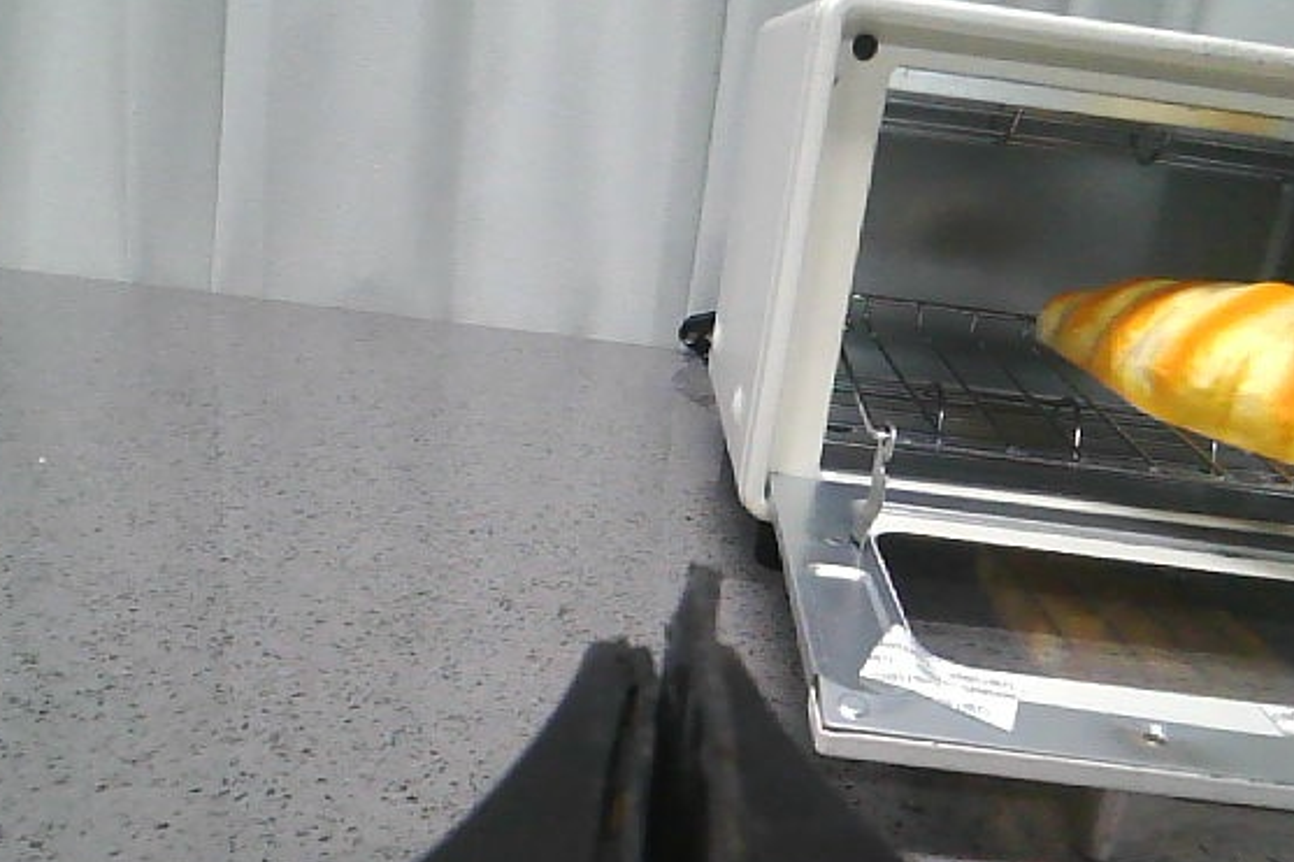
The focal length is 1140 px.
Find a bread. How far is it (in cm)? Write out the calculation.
Pixel: (1257, 368)
Opposite edges: (1216, 437), (1267, 282)
Size in the image = sqrt((1267 - 1216)^2 + (437 - 282)^2) = 163 px
True size ≈ 5.8 cm
Depth = focal length * true size / size in the image = 1140 * 5.8 / 163 = 40.6 cm
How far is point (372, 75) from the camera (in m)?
0.718
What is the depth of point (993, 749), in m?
0.265
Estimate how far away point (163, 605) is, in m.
0.349
